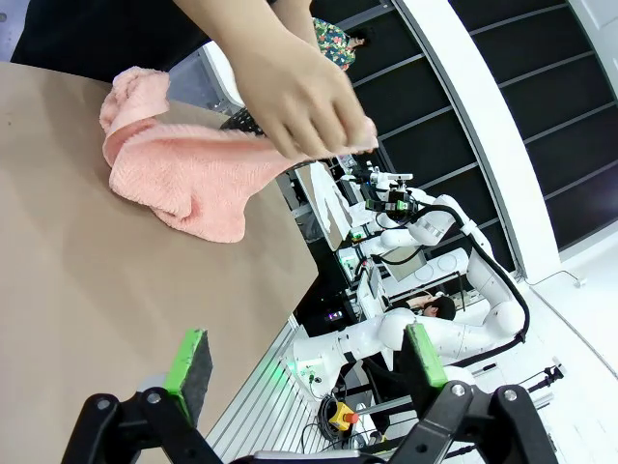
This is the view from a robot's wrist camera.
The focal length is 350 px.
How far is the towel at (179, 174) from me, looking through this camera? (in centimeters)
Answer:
about 52.6 cm
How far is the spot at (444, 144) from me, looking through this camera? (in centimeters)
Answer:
about 444.8 cm
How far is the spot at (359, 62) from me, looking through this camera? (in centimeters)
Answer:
about 439.4 cm
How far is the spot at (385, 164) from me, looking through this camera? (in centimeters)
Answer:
about 464.6 cm
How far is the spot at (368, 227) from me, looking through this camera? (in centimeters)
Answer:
about 286.3 cm
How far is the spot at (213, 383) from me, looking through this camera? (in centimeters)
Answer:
about 49.8 cm
